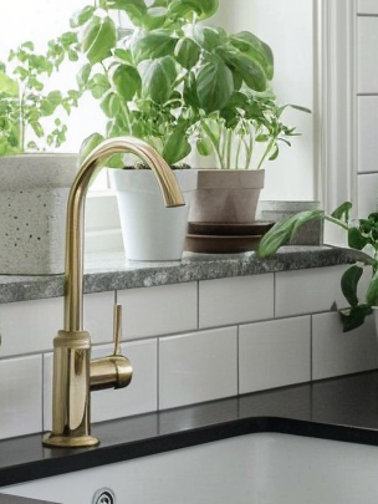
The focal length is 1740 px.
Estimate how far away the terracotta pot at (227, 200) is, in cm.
226.0
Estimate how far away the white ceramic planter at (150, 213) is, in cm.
215.4
